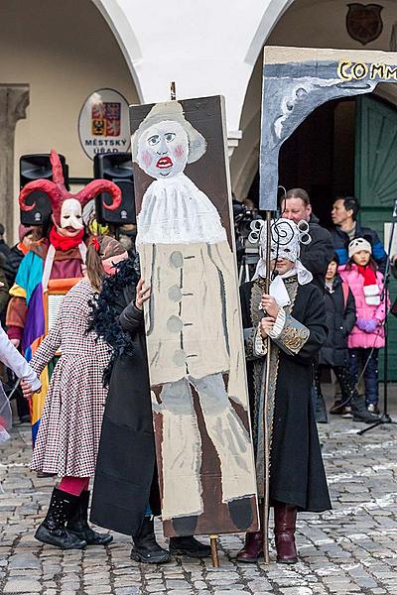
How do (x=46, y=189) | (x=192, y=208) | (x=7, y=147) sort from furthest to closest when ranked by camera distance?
(x=7, y=147), (x=46, y=189), (x=192, y=208)

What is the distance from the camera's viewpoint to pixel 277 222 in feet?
25.1

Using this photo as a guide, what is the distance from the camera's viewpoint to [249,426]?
24.1 feet

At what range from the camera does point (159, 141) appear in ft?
24.1

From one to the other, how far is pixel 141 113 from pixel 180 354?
3.67ft

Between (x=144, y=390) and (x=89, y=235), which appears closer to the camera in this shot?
(x=144, y=390)

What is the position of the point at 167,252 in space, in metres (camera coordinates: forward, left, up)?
(7.32, 0.14, 0.20)

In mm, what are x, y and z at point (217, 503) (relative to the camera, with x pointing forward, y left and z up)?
(7349, -88, -938)

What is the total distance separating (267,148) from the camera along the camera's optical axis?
7595 mm

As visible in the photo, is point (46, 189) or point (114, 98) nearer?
point (46, 189)

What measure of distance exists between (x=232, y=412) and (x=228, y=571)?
0.75m

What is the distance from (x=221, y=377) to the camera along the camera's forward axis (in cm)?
732

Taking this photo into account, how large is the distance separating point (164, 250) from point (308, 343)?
80 cm

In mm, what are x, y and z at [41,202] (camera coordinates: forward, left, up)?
(10433, 1017, 613)

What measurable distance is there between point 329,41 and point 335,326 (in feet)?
13.8

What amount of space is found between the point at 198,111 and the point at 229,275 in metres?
0.76

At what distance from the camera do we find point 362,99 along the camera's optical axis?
55.1 feet

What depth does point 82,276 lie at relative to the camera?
33.8 ft

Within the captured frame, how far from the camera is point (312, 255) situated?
36.2 ft

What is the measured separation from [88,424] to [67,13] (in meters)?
8.55

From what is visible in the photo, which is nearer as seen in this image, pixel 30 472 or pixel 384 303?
pixel 30 472

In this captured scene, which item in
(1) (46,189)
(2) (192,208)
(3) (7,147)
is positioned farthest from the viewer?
(3) (7,147)

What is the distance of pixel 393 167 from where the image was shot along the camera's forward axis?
55.3ft
